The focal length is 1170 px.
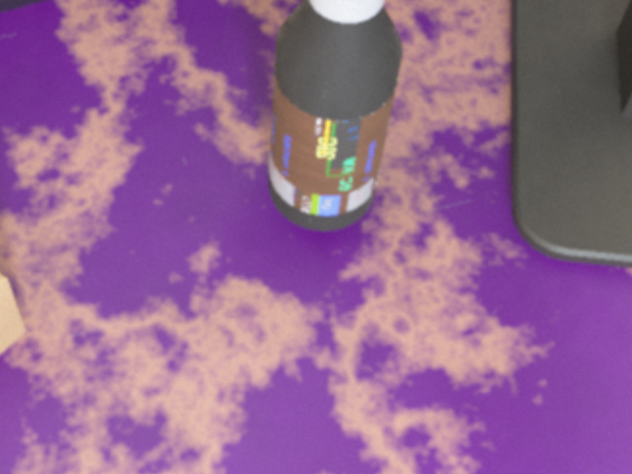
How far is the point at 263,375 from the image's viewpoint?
522 millimetres

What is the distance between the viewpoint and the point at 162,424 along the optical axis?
0.508m

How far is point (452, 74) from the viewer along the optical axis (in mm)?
611

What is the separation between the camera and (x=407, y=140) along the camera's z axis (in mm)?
588

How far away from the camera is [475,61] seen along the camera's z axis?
0.616 m

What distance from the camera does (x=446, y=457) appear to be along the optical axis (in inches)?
20.03

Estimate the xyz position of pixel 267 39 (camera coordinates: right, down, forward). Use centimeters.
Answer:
(-2.6, -10.4, 61.4)

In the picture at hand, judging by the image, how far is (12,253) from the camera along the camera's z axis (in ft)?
1.783

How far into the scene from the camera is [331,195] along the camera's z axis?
531 millimetres

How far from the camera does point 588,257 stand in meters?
0.553
